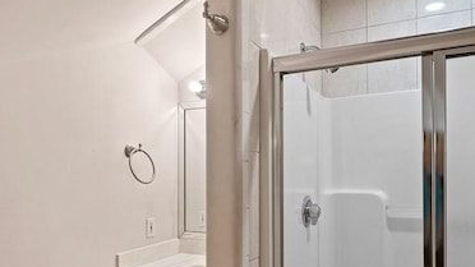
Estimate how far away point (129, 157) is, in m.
2.133
